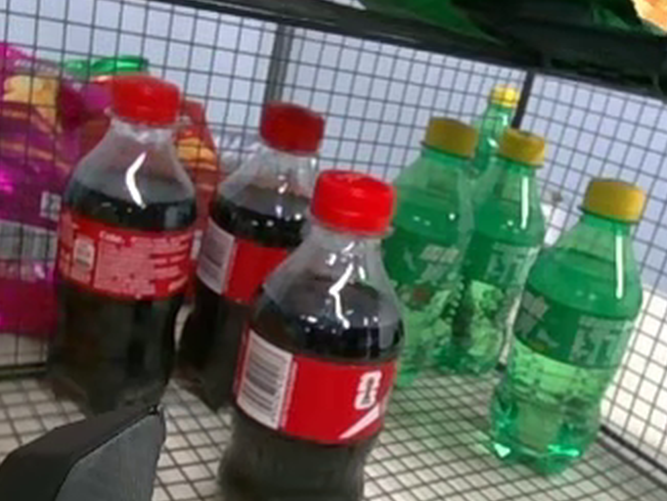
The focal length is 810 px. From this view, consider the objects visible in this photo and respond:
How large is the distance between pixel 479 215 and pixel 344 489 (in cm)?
23.3

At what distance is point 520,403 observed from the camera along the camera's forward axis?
1.358 ft

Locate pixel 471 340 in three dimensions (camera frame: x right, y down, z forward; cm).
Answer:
(8.8, 5.8, 50.5)

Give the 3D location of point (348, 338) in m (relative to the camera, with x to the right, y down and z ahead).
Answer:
(0.006, 0.032, 0.284)

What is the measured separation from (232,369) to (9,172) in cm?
16.6

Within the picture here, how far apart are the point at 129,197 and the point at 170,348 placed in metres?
0.08

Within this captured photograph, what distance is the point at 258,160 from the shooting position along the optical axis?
0.38 meters

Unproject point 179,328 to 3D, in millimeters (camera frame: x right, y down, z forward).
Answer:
(-80, 41, 414)

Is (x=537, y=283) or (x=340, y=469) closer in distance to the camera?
(x=340, y=469)

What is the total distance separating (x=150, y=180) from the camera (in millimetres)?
352

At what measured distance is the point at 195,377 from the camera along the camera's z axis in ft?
1.35

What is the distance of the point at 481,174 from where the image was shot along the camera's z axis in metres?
0.51

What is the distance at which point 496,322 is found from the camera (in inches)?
19.80

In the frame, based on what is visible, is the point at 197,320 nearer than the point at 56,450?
No

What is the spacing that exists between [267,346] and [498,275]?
237mm

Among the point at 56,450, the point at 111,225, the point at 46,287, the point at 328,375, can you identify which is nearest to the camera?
the point at 56,450

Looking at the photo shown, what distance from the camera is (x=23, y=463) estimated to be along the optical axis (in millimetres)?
76

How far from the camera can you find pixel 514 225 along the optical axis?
19.12 inches

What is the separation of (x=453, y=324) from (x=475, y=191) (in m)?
0.08

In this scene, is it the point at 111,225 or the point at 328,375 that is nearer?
the point at 328,375

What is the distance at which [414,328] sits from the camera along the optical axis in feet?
1.52

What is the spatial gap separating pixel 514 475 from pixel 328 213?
21.3 cm

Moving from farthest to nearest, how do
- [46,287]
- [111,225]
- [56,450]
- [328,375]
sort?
[46,287] → [111,225] → [328,375] → [56,450]
